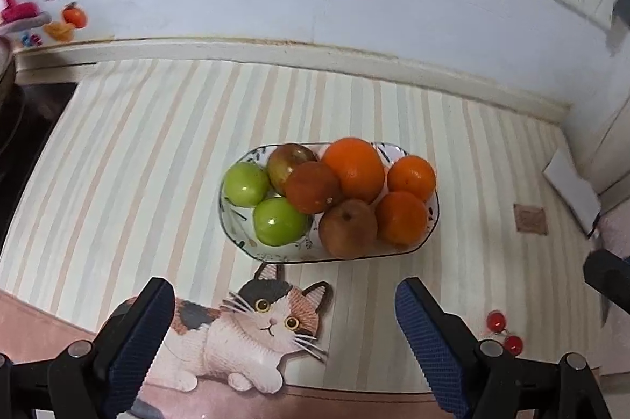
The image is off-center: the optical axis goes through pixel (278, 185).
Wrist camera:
position of the printed cat wrt camera, x right, y down, z forward, units cm?
(-5.1, 17.4, 34.3)
